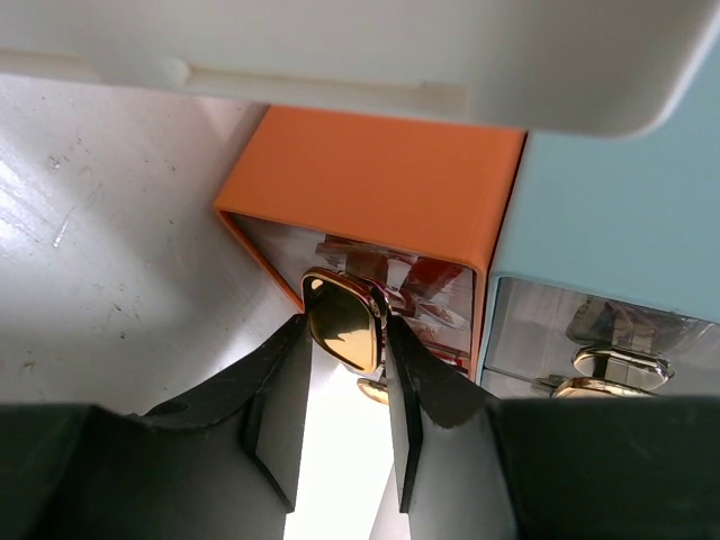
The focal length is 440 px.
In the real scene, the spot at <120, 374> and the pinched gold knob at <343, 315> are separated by 0.061 m, point to point.
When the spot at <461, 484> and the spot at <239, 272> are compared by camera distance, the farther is the spot at <239, 272>.
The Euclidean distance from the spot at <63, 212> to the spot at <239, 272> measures 0.061 m.
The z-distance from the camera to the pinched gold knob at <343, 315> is 0.133 m.
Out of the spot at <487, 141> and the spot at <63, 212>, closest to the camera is the spot at <63, 212>.
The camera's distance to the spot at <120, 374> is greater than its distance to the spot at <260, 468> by 0.026 m.
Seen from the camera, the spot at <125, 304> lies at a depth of 0.101 m.
